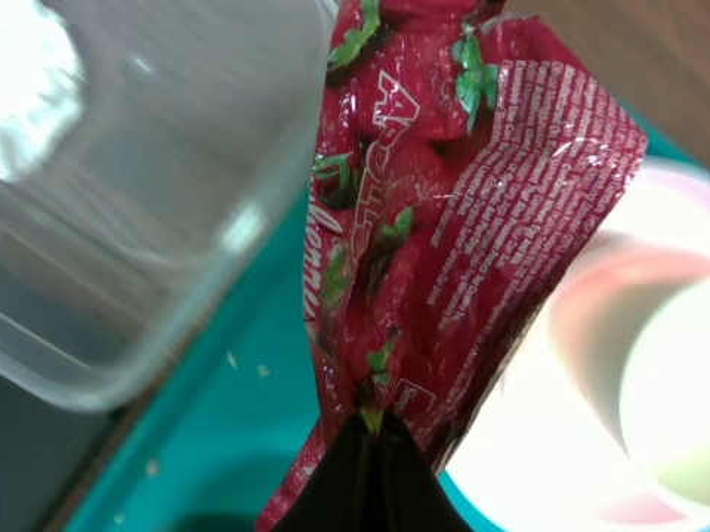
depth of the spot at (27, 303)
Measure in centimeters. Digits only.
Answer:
23.5
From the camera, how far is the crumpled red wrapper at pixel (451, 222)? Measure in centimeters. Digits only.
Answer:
8.7
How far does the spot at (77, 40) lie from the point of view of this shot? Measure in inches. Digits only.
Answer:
8.7
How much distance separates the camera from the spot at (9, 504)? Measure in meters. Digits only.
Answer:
0.244
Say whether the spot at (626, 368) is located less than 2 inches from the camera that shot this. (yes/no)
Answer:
no
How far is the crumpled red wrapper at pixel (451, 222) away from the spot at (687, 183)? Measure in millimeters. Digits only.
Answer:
185
